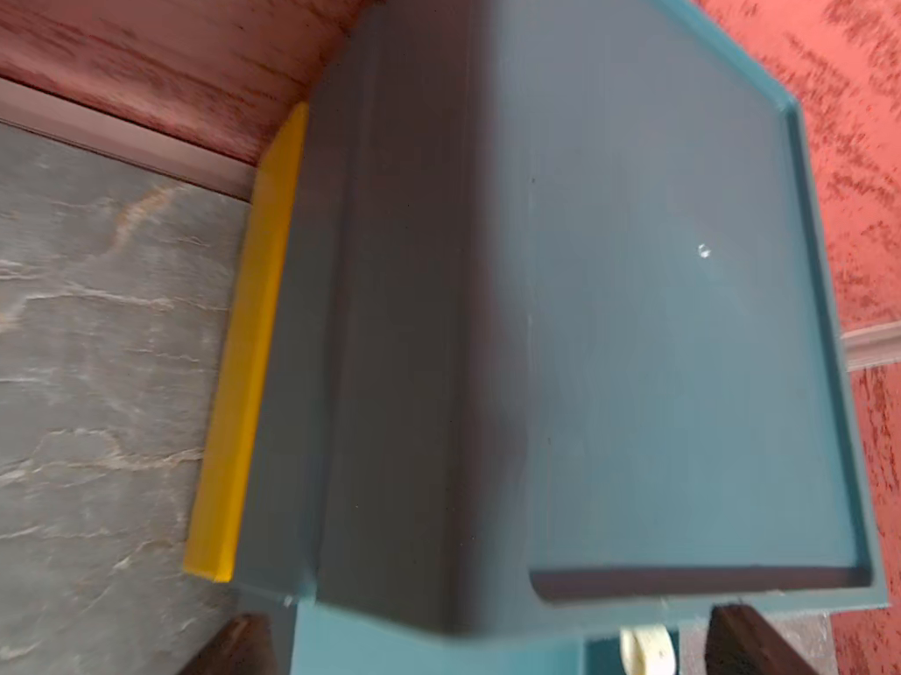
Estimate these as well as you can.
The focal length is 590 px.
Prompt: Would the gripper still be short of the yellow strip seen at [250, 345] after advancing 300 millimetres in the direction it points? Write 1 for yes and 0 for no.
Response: 0

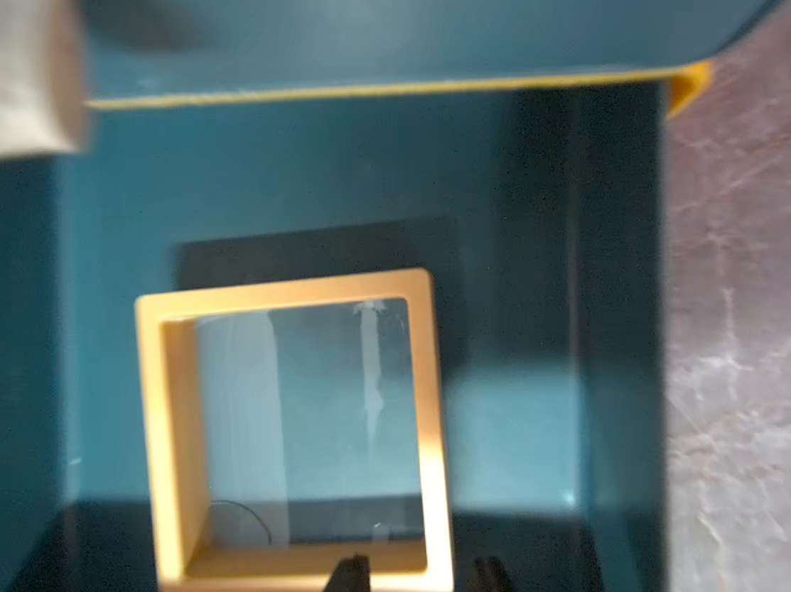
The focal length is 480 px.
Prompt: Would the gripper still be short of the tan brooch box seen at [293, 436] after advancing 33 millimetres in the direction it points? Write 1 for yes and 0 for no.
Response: 1

